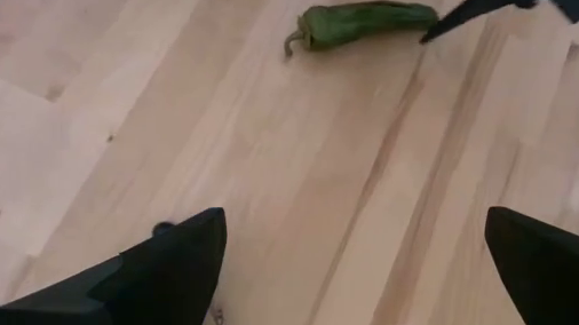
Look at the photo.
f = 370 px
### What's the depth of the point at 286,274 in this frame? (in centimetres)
around 27.8 centimetres

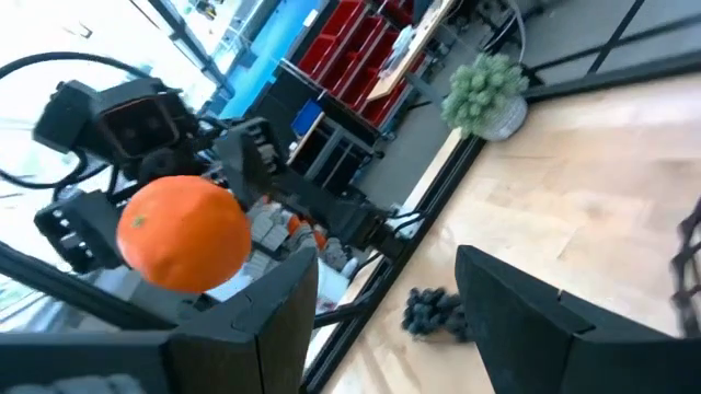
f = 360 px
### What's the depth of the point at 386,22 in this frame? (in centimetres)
around 410.3 centimetres

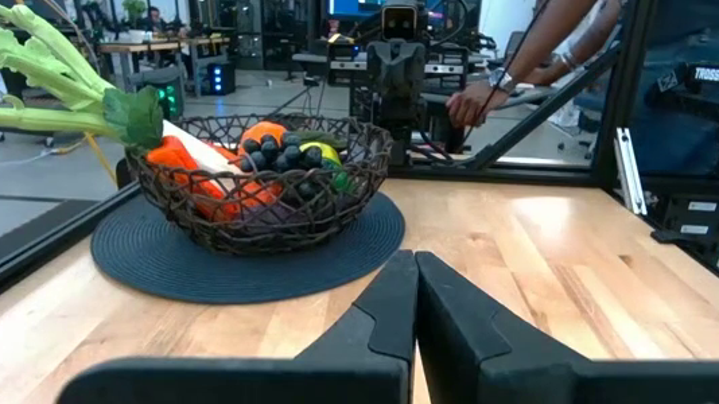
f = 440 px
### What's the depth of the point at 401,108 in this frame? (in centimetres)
around 70.9 centimetres

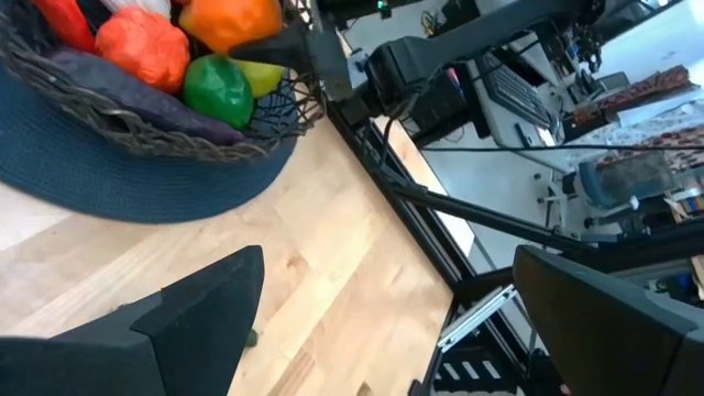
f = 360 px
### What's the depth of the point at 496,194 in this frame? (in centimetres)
around 317.6 centimetres

